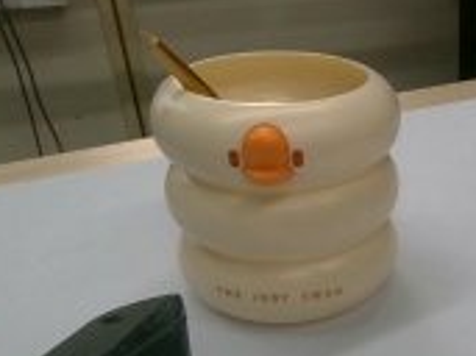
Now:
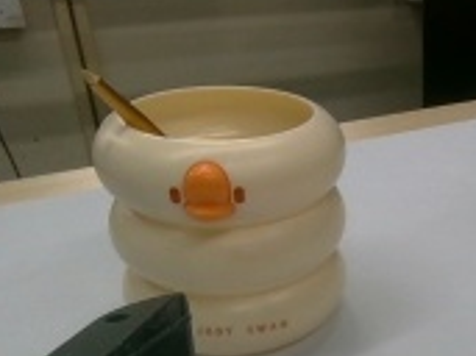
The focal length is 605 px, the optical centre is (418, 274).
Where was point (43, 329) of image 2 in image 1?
[100, 296]
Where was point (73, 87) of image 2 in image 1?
[113, 65]
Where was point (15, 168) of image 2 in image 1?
[59, 144]
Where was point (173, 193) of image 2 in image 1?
[232, 156]
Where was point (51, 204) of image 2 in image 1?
[102, 175]
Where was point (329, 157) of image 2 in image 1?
[385, 120]
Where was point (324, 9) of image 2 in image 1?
out of view
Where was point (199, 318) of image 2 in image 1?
[253, 287]
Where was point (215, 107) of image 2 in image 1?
[267, 72]
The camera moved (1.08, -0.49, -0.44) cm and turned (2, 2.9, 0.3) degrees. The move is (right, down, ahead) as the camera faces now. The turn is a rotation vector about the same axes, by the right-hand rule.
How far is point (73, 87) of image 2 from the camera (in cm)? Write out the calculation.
Match in image 1: (113, 65)
Lens distortion: small
Corrected for the turn = (113, 65) rotated by (-2, -2.9, -0.3) degrees = (76, 85)
Disparity in x = 76 - 73 = 3 px, too small to triangulate
Depth ≈ 131.4 cm
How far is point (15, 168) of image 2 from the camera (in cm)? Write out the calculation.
Match in image 1: (59, 144)
Lens distortion: small
Corrected for the turn = (59, 144) rotated by (-2, -2.9, -0.3) degrees = (18, 164)
Disparity in y = 164 - 168 = -4 px, too small to triangulate
Depth ≈ 129.6 cm
